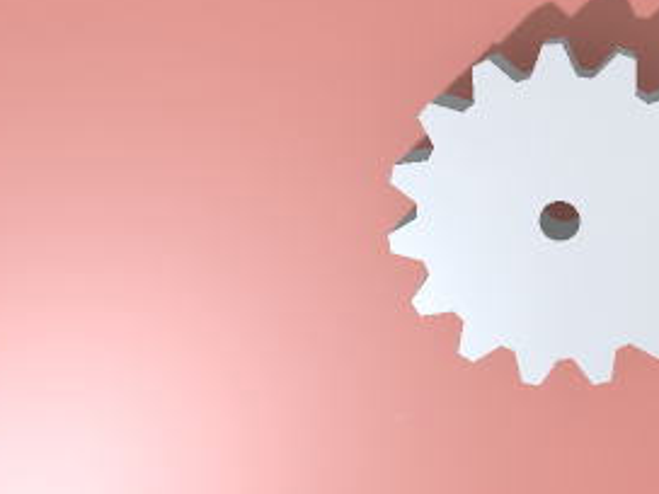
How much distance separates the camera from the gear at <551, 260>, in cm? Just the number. 17.3
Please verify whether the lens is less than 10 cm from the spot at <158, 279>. No.
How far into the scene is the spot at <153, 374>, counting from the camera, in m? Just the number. 0.208
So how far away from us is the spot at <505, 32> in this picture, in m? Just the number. 0.180
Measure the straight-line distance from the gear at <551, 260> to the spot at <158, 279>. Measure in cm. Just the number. 6.7
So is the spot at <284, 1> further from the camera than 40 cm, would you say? No.
